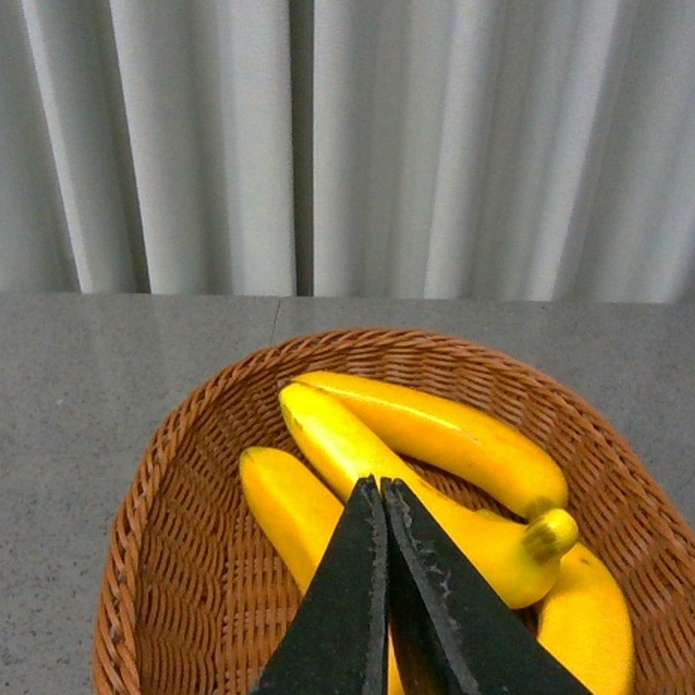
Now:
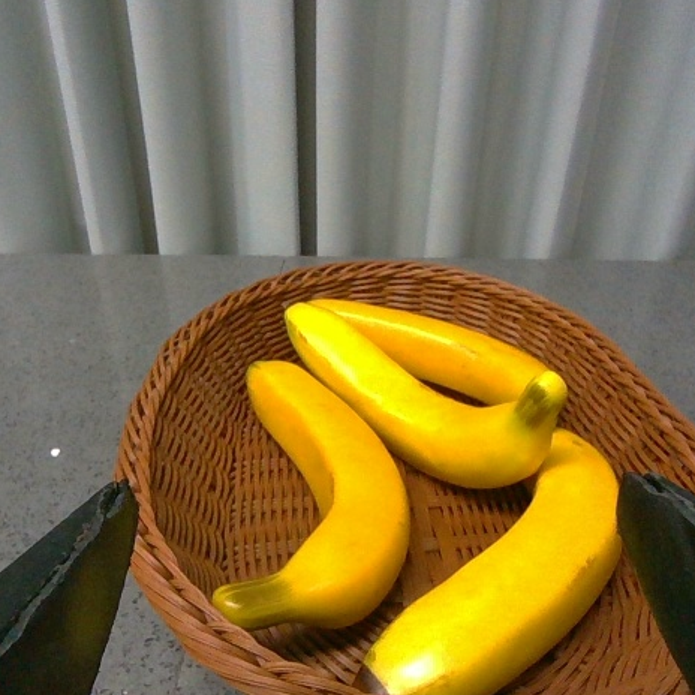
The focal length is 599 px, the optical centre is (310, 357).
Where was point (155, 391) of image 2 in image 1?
[142, 498]
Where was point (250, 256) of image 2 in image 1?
[245, 297]
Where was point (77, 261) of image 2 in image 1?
[65, 301]
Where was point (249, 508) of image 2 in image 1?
[241, 622]
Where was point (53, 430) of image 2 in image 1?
[37, 515]
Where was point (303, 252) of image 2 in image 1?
[299, 291]
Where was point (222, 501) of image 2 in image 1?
[213, 614]
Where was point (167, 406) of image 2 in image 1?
[154, 516]
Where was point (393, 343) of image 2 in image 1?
[392, 424]
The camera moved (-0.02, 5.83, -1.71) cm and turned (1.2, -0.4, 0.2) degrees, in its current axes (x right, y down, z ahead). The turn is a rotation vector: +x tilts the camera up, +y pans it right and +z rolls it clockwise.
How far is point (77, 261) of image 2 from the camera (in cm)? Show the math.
Same point in image 1: (65, 301)
Lens distortion: small
Corrected for the turn = (65, 301) rotated by (-1.2, 0.4, -0.2) degrees = (70, 315)
Shift in y = 315 − 261 = 54 px
Pixels from centre = 315 − 357 = -42 px
Depth = (focal length × move down − pixels from centre × move ahead) / shift = (599 × 5.83 − (-42) × (-1.71)) / 54 = (3492.17 − 71.82) / 54 = 3420.35 / 54 = 63.3 cm
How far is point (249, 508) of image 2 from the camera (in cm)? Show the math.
Same point in image 1: (241, 622)
Lens distortion: small
Corrected for the turn = (241, 622) rotated by (-1.2, 0.4, -0.2) degrees = (246, 637)
Shift in y = 637 − 508 = 129 px
Pixels from centre = 637 − 357 = 280 px
Depth = (focal length × move down − pixels from centre × move ahead) / shift = (599 × 5.83 − 280 × (-1.71)) / 129 = (3492.17 − (-478.8)) / 129 = 3970.97 / 129 = 30.8 cm
